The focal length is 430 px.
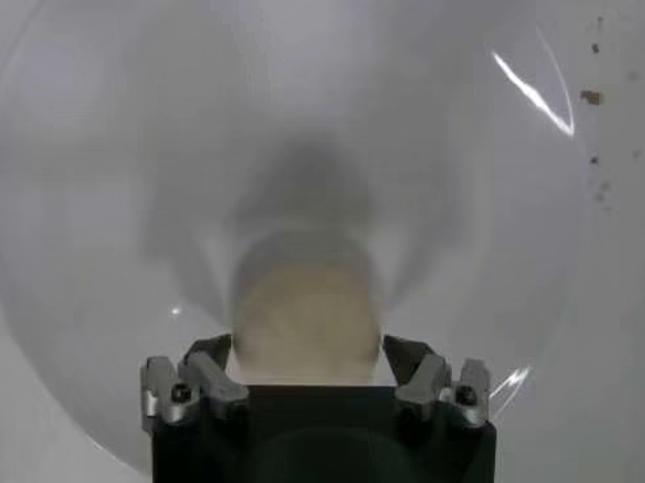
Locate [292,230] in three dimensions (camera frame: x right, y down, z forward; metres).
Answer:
(-0.017, -0.006, 0.241)

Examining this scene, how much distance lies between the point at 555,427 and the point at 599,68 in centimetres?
22.7

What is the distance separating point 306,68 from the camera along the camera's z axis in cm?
23.4

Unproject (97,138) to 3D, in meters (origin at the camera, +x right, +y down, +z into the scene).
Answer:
(-0.116, -0.053, 0.213)

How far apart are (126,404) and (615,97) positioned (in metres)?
0.341

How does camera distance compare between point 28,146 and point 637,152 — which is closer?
point 28,146

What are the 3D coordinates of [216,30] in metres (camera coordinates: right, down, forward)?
(-0.056, -0.111, 0.222)

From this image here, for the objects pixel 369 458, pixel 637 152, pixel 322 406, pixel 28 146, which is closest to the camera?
pixel 369 458

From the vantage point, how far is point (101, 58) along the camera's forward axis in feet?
0.681

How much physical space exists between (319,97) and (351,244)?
8.4cm

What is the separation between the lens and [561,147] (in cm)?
24.8

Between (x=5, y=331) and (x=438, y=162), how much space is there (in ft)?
0.844

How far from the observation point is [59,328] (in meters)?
0.215

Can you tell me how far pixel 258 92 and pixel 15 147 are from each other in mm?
126

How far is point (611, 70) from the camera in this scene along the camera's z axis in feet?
0.911

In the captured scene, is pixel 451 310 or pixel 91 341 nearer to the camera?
pixel 91 341

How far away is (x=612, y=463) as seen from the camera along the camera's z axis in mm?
303

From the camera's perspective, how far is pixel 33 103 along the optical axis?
200 millimetres

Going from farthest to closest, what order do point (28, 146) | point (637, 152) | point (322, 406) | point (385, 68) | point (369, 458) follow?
point (637, 152)
point (385, 68)
point (28, 146)
point (322, 406)
point (369, 458)

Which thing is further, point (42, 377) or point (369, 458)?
point (42, 377)

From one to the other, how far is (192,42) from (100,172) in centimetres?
8.3

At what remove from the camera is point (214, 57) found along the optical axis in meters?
0.223

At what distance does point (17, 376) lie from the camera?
22.1 cm
